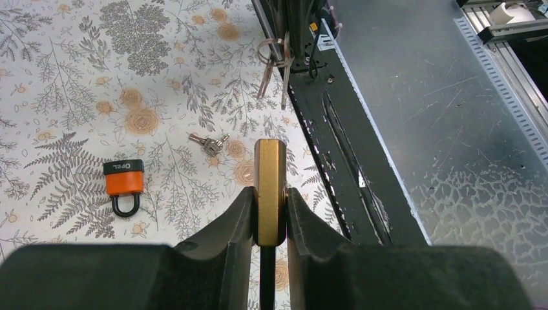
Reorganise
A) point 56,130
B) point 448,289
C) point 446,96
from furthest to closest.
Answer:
point 446,96, point 56,130, point 448,289

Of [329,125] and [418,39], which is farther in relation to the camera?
[418,39]

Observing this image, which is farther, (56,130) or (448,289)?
(56,130)

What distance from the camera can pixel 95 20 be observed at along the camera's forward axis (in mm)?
440

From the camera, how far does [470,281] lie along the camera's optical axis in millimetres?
31

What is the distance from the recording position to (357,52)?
0.542m

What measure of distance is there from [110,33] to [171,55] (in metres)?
0.100

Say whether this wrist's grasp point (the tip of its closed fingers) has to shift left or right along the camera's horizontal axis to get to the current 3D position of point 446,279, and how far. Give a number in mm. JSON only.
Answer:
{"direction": "right", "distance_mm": 22}

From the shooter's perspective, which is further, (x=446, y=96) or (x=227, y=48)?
(x=446, y=96)

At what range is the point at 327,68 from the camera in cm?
51.0

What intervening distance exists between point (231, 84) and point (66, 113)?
238mm

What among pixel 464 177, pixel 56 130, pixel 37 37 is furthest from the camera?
pixel 464 177

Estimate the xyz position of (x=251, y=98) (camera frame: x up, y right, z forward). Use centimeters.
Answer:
(9.8, -4.0, 45.6)

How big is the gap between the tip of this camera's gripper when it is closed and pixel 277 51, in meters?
0.084

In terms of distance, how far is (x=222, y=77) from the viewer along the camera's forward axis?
0.458m

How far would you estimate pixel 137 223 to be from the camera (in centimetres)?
35.7

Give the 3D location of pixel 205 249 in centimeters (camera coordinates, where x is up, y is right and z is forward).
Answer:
(-2.3, -1.8, 7.1)

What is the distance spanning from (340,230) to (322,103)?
0.705 feet

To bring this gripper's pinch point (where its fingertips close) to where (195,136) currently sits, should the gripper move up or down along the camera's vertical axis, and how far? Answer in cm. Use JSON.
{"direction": "up", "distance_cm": 5.0}

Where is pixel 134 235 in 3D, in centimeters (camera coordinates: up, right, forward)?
(-9.9, -17.9, 35.2)

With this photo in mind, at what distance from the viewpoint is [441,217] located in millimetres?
459

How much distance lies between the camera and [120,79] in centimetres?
41.6

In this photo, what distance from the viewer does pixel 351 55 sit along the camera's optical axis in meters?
0.536

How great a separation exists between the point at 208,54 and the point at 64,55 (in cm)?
21.1

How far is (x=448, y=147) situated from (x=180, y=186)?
47.7 centimetres

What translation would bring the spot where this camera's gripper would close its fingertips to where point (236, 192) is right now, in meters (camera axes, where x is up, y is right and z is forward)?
(-0.031, -0.053, 0.251)

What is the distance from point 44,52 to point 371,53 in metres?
0.554
